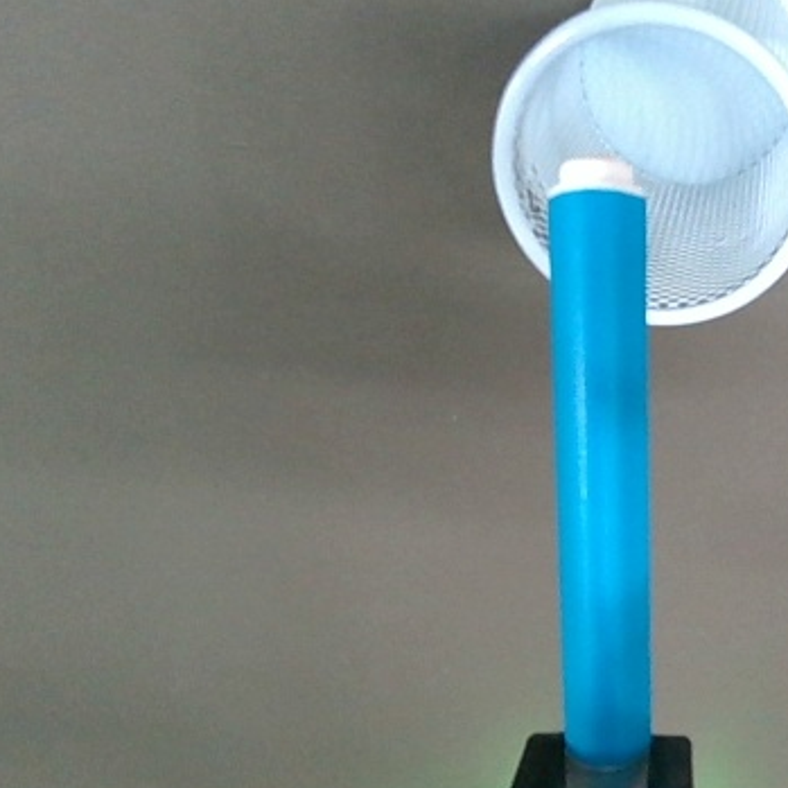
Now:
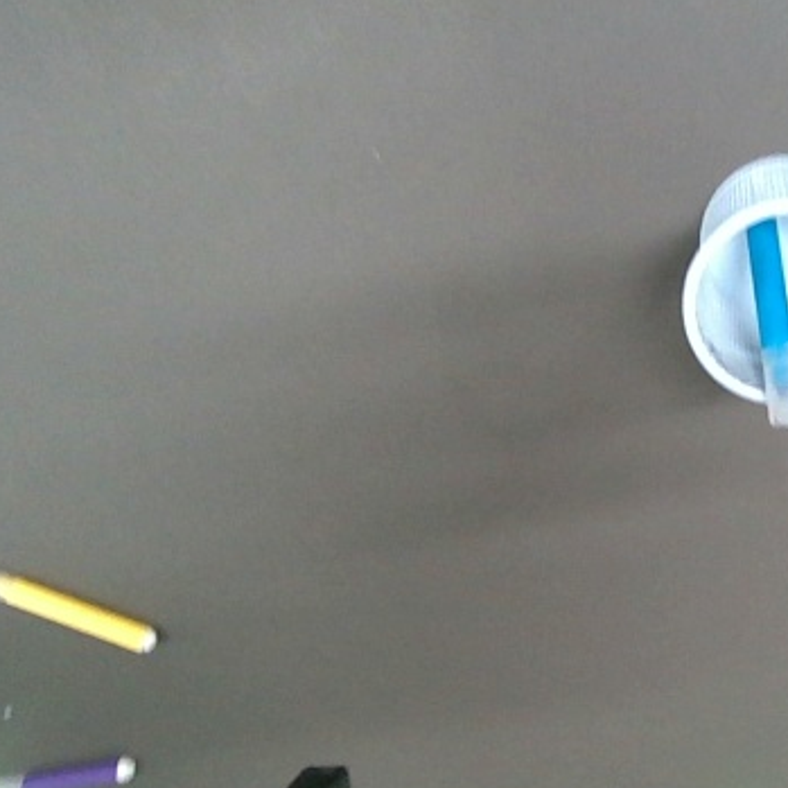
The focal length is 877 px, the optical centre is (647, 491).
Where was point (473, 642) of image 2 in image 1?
[220, 490]
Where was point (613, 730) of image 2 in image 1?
[383, 622]
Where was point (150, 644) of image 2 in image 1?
out of view
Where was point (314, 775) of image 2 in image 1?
on the gripper
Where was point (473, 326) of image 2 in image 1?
[239, 78]
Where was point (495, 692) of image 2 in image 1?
[245, 551]
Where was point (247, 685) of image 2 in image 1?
out of view
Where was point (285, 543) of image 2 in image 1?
out of view
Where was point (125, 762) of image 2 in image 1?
out of view
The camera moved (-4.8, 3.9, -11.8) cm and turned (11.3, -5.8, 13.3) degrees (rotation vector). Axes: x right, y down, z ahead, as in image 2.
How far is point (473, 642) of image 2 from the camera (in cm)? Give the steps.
In image 1: (220, 490)
Lens distortion: small
With the camera's turn undone = (220, 490) rotated by (-11.3, 5.8, -13.3) degrees = (345, 748)
Shift in x = 345 - 473 = -128 px
Pixels from centre = 345 - 647 = -302 px
Depth = (focal length * move right - pixels from centre * move ahead) / shift = (877 * (-4.8) - (-302) * (-11.8)) / (-128) = (-4209.6 - 3563.6) / (-128) = -7773.2 / (-128) = 60.7 cm
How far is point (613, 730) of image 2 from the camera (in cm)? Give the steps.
In image 1: (383, 622)
Lens distortion: small
With the camera's turn undone = (383, 622) rotated by (-11.3, 5.8, -13.3) degrees = (523, 850)
Shift in y = 850 - 730 = 120 px
Pixels from centre = 850 - 491 = 359 px
Depth = (focal length * move down - pixels from centre * move ahead) / shift = (877 * 3.9 - 359 * (-11.8)) / 120 = (3420.3 - (-4236.2)) / 120 = 7656.5 / 120 = 63.8 cm
